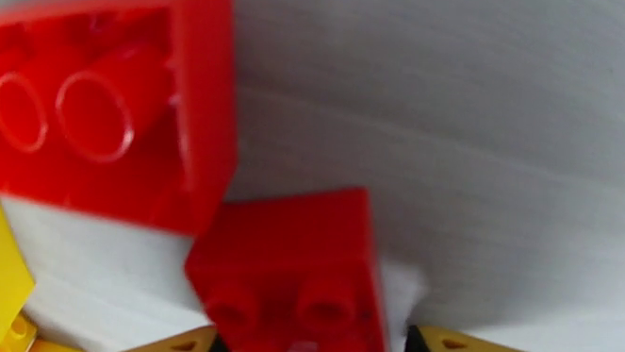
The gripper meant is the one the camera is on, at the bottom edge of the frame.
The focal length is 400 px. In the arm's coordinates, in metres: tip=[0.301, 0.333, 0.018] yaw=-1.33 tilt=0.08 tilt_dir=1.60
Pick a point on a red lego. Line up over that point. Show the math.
Red lego: pixel (282, 273)
Going straight down, the gripper lands at: (334, 346)
Offset right in the picture ≈ -0.008 m
Offset up in the picture ≈ 0.040 m
Picture right, in the arm's axes = (cos(yaw), sin(yaw)) = (cos(-1.33), sin(-1.33)) = (0.238, -0.971)
Picture up, in the arm's axes = (-sin(yaw), cos(yaw)) = (0.971, 0.238)
Move = offset right * picture right + offset up * picture up = -0.008 * (0.238, -0.971) + 0.040 * (0.971, 0.238) = (0.037, 0.017) m
Target = tip + move = (0.301, 0.333) + (0.037, 0.017) = (0.338, 0.350) m
Length of the move = sqrt(0.037^2 + 0.017^2) = 0.041 m
Already lined up (within 0.02 m)? 0.041 >= 0.02, so no
